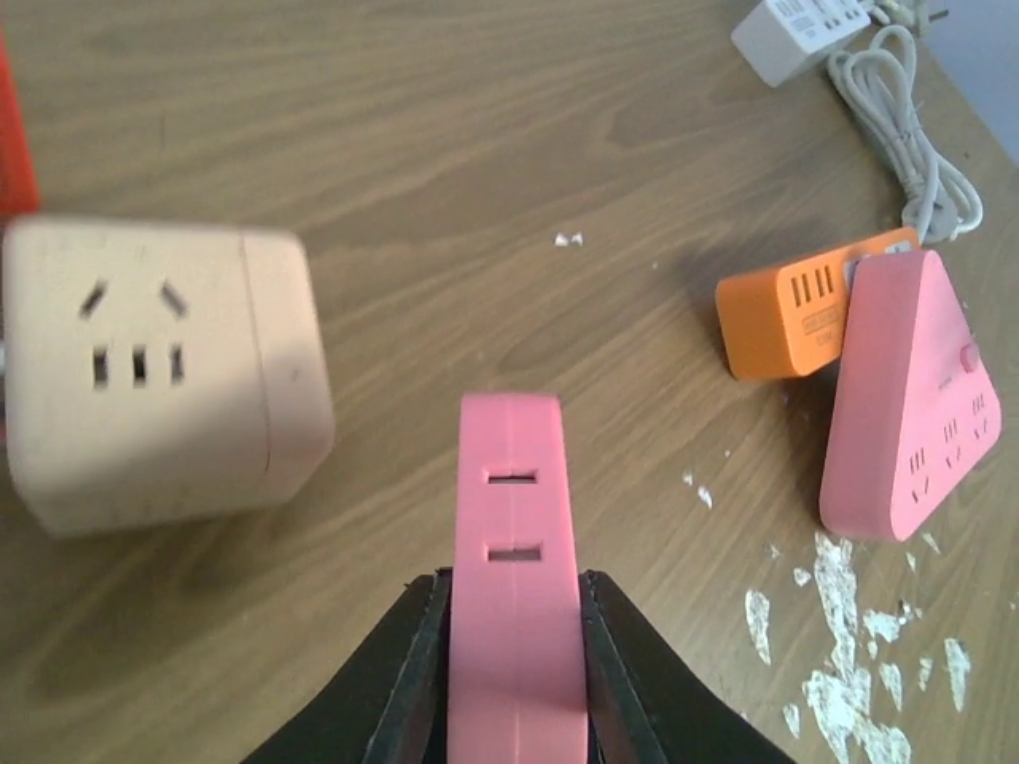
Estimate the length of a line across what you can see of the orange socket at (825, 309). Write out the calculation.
Real size: about 4.8 cm
Edges: (810, 255), (839, 355)
Size in pixels = sqrt((839 - 810)^2 + (355 - 255)^2) = 104 px
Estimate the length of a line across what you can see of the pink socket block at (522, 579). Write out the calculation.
Real size: about 1.5 cm
Edges: (452, 579), (577, 579)
Size in pixels = 577 - 452 = 125 px
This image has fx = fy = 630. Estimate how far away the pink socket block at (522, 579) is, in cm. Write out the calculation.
Depth = focal length * real size / size in pixels = 630 * 1.5 / 125 = 7.6 cm
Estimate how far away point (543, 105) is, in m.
0.30
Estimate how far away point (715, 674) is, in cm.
22.6
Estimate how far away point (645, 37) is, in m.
0.37
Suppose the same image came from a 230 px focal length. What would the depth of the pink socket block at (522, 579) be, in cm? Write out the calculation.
Depth = focal length * real size / size in pixels = 230 * 1.5 / 125 = 2.8 cm
